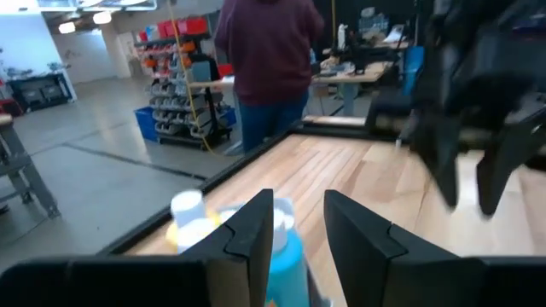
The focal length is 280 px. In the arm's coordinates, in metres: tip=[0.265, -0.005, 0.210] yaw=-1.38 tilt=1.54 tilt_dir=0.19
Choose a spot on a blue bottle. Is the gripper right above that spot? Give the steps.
Blue bottle: pixel (287, 294)
Where the gripper would land: below the image
Offset right in the image ~ -0.009 m
Offset up in the image ~ 0.054 m
Image right, in the arm's axes = (cos(yaw), sin(yaw)) = (cos(-1.38), sin(-1.38)) = (0.190, -0.982)
Image up, in the arm's axes = (-sin(yaw), cos(yaw)) = (0.982, 0.190)
Move = offset right * image right + offset up * image up = -0.009 * (0.190, -0.982) + 0.054 * (0.982, 0.190) = (0.051, 0.019) m
New position = tip + move = (0.265, -0.005) + (0.051, 0.019) = (0.316, 0.014) m
Length of the move = sqrt(0.051**2 + 0.019**2) = 0.054 m
Lined up (within 0.02 m)? 0.054 >= 0.02, so no
